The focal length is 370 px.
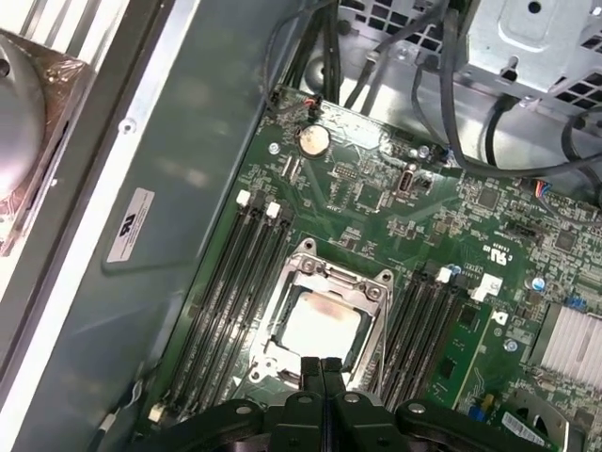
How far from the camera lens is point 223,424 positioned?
9.8 cm

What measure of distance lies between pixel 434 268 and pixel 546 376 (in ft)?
0.351

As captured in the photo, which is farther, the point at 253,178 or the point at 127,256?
the point at 253,178

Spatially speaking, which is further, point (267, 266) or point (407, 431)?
point (267, 266)

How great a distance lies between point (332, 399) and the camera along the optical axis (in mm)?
116

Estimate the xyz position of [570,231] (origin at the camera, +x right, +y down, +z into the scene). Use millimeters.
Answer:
(181, 1, 246)

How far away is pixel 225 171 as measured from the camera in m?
0.233

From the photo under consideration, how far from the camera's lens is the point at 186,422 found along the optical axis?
95 millimetres

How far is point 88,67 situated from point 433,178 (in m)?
0.267

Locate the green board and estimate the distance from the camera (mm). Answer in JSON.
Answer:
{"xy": [376, 188], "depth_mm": 252}

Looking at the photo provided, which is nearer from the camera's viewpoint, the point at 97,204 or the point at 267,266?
the point at 97,204

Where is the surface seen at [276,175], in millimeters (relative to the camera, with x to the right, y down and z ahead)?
(-15, -37, 254)

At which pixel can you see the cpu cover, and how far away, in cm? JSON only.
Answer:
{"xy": [329, 273], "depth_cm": 24.4}

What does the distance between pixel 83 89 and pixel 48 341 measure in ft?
0.808

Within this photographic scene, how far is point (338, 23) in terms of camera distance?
10.56 inches

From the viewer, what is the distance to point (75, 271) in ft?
0.342

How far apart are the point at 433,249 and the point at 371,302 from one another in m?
0.055

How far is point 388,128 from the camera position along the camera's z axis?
253 millimetres

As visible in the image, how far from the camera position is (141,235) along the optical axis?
15.6 cm
